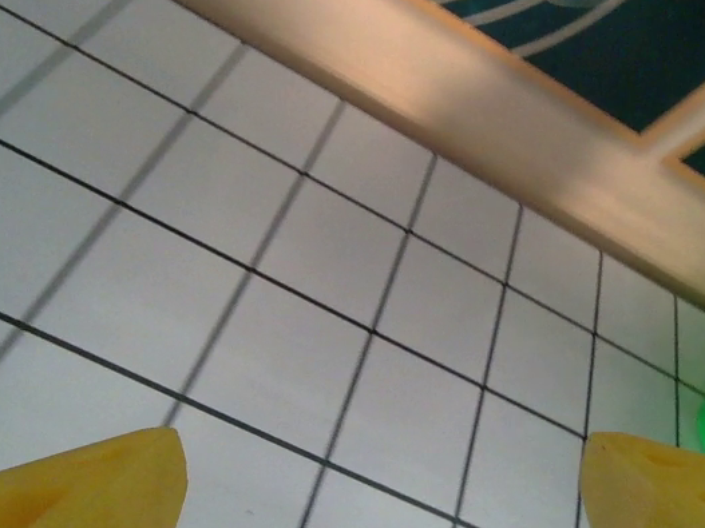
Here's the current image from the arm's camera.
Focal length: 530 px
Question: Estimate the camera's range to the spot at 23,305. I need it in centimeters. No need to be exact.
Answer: About 32cm.

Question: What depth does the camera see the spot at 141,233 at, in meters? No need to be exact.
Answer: About 0.36m.

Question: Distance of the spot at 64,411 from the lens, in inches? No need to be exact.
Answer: About 12in.

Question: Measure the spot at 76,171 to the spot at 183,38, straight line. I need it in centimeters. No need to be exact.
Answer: About 16cm.

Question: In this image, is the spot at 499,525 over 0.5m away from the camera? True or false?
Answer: False.

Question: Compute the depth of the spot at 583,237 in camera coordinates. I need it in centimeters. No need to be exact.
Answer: About 53cm.

